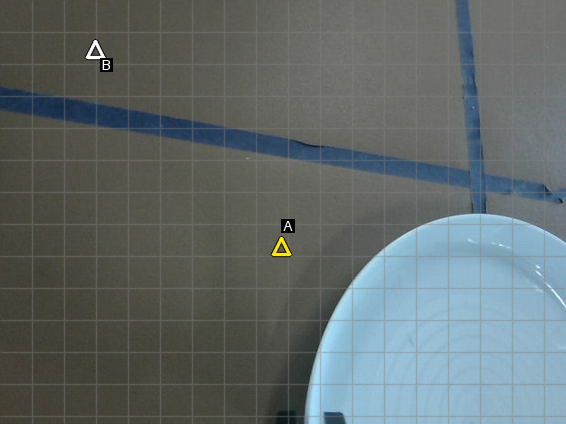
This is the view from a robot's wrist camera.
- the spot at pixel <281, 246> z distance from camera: 18 cm
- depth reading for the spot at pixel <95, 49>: 18 cm
